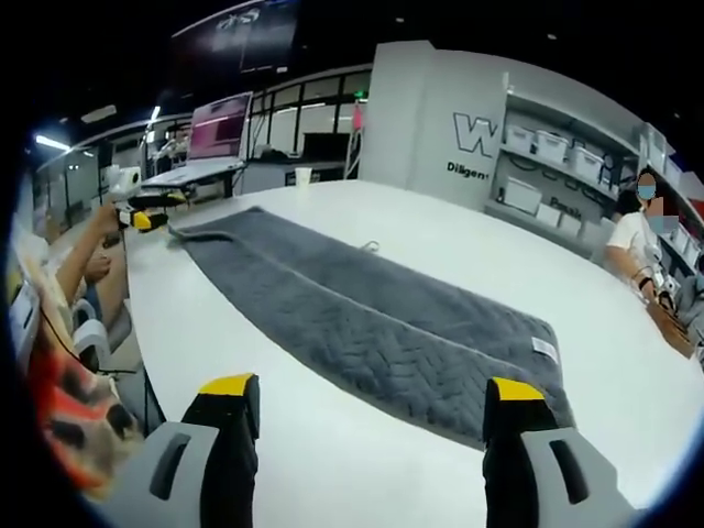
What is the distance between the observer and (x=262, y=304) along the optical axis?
26.1 centimetres

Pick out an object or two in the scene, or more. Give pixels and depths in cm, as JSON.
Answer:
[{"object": "small white label", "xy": [545, 348], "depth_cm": 23.2}, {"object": "towel", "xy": [364, 320], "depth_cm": 26.0}]

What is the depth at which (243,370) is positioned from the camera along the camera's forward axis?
0.183 m

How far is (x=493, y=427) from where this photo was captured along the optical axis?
2.57 inches

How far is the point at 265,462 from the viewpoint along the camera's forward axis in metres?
0.115

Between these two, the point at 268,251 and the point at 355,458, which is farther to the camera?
the point at 268,251

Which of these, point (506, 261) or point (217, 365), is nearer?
point (217, 365)

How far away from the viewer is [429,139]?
7.796 ft

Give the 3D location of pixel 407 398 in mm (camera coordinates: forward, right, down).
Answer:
(176, 36, 106)

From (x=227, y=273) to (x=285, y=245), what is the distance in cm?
12.7

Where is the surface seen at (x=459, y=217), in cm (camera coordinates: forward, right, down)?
(80.2, 35.3, -21.2)

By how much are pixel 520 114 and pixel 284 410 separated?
2.946m

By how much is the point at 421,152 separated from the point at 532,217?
1.500 meters

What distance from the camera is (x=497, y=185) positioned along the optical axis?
2.174m

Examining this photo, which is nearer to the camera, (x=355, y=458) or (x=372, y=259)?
(x=355, y=458)

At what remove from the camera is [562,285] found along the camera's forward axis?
42.6cm

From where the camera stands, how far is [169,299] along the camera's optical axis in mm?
239

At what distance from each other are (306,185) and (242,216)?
46.8 cm
